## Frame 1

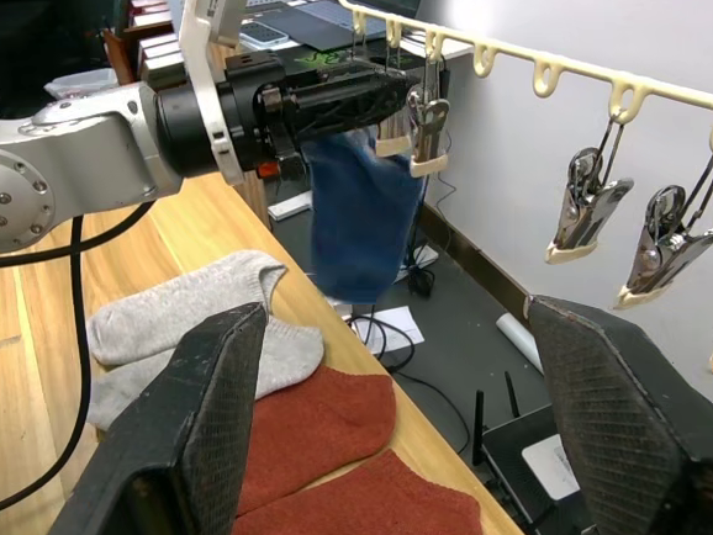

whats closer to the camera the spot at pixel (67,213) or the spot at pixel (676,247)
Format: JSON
{"result": "spot at pixel (676,247)"}
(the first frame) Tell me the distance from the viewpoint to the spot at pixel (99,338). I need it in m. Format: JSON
{"result_m": 0.396}
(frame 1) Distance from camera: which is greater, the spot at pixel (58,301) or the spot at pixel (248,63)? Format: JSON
{"result": "spot at pixel (58,301)"}
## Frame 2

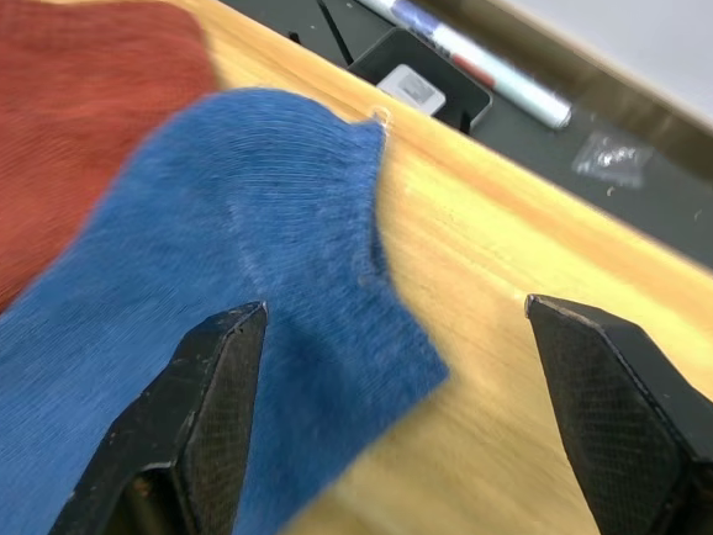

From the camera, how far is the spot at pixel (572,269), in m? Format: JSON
{"result_m": 0.125}
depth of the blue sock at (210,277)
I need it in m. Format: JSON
{"result_m": 0.117}
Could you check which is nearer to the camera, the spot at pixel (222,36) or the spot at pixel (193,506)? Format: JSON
{"result": "spot at pixel (193,506)"}
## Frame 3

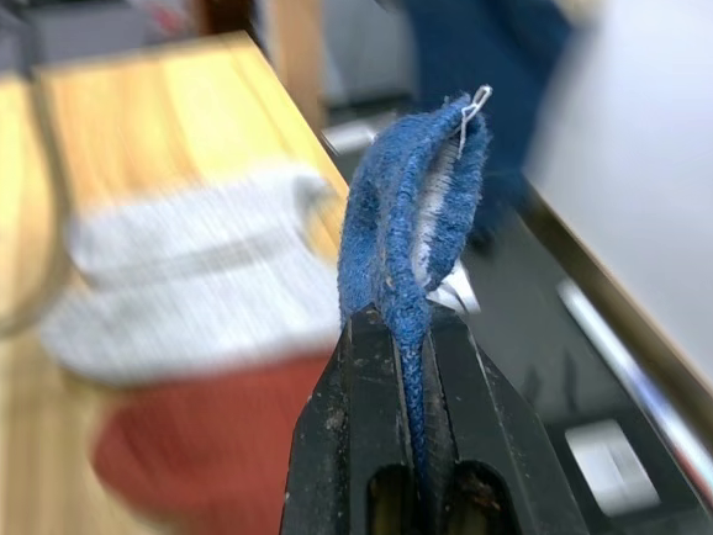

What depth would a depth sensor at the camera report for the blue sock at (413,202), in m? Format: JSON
{"result_m": 0.101}
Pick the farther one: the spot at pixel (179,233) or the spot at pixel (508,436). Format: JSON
{"result": "spot at pixel (179,233)"}
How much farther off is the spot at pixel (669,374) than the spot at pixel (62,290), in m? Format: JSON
{"result_m": 0.674}
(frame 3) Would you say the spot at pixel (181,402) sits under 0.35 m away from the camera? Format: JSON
{"result": true}
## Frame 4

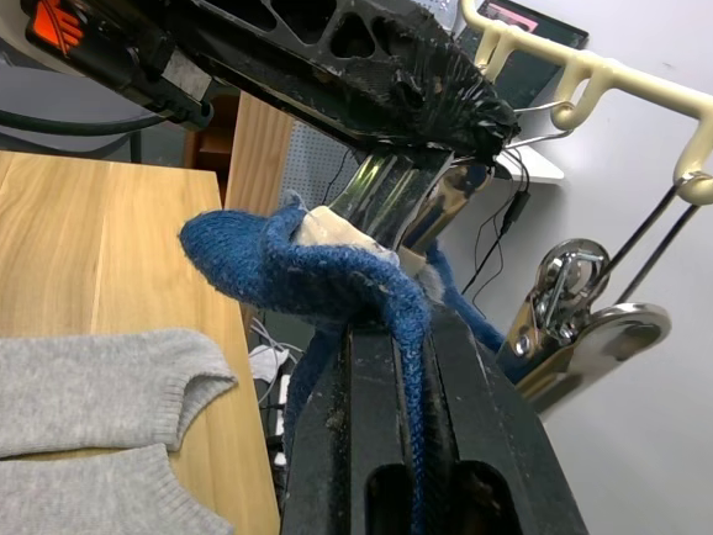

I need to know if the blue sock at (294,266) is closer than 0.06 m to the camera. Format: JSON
{"result": false}
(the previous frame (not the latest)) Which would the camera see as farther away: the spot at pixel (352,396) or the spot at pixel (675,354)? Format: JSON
{"result": "spot at pixel (675,354)"}
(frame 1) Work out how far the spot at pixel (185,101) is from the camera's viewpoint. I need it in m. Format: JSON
{"result_m": 0.238}
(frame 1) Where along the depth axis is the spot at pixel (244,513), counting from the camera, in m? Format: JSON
{"result_m": 0.301}
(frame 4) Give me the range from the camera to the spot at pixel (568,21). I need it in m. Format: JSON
{"result_m": 0.944}
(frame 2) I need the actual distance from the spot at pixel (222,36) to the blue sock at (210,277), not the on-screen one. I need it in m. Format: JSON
{"result_m": 0.079}
